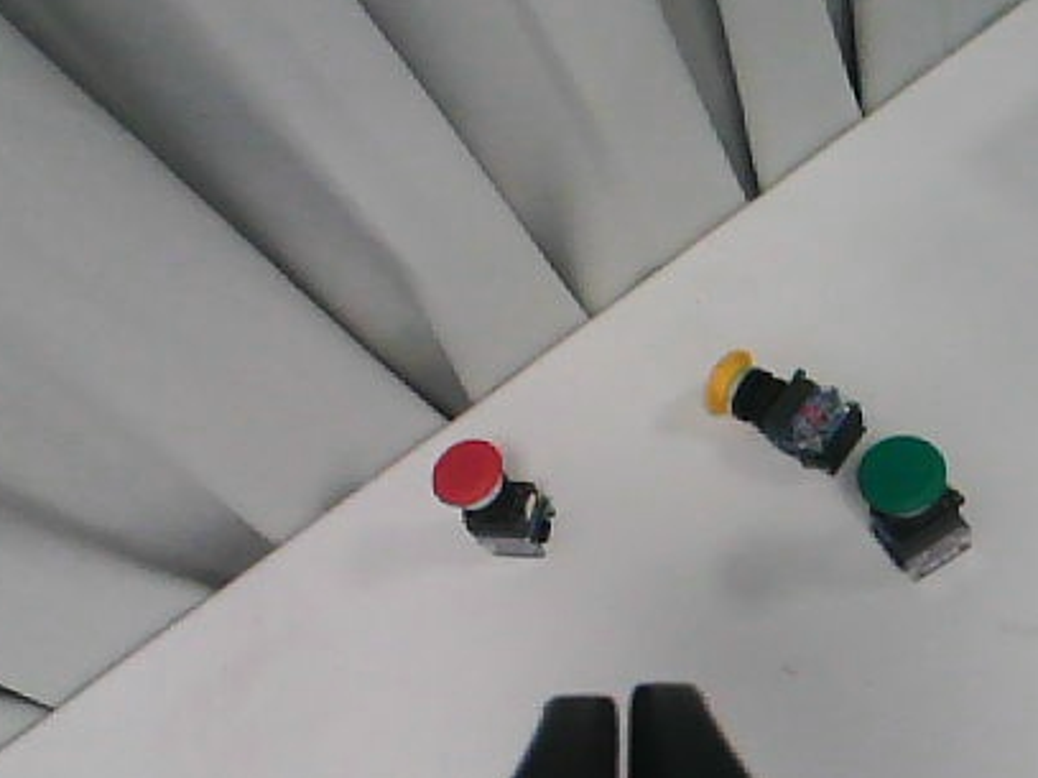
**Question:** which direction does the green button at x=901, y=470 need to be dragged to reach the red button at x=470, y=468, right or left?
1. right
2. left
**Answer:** 2. left

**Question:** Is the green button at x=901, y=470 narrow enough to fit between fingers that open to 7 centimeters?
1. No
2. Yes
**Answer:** 2. Yes

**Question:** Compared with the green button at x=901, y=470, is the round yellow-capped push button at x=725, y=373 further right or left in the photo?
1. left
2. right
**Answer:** 1. left

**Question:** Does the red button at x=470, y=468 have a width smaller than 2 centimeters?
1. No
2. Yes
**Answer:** 1. No

